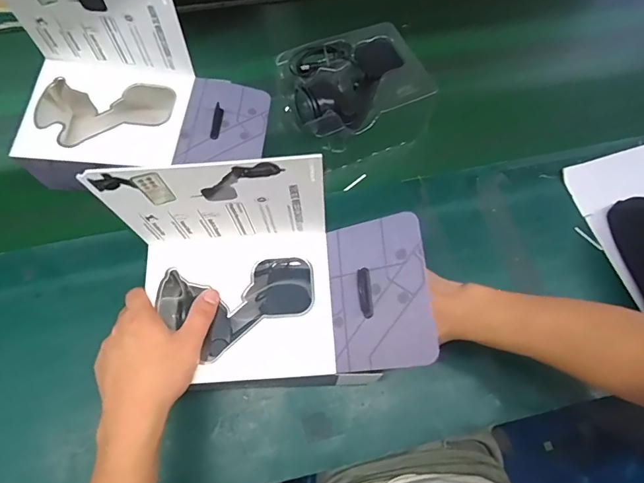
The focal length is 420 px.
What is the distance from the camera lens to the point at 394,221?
426mm

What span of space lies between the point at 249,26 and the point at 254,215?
55.2cm

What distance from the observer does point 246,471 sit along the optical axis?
0.463 meters

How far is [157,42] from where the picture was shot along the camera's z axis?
1.707 feet

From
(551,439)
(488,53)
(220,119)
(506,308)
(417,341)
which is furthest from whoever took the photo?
(551,439)

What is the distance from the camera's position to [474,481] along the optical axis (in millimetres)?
486

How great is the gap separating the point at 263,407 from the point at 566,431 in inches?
42.10

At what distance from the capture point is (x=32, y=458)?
458 millimetres

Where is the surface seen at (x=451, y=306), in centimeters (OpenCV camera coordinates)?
(13.9, 7.1, 45.4)

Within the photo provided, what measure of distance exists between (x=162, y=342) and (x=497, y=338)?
0.333m

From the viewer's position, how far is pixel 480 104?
2.615 ft

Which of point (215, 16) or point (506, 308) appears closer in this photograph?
point (506, 308)

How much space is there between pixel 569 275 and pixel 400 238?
0.992ft

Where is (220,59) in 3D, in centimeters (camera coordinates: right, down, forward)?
(-19.8, -35.7, 83.6)

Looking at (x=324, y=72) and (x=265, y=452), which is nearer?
(x=265, y=452)

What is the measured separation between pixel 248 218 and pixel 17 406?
0.345 metres

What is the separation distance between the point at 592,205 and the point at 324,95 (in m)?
0.592

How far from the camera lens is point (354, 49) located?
2.036ft

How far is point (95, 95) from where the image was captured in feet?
1.789

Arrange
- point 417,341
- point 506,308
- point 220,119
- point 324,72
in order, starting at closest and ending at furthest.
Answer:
1. point 417,341
2. point 506,308
3. point 220,119
4. point 324,72

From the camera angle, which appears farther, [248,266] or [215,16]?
[215,16]

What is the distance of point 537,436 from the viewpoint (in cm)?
119.0

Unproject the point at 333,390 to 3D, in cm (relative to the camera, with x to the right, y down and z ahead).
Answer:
(1.3, 17.7, 49.5)
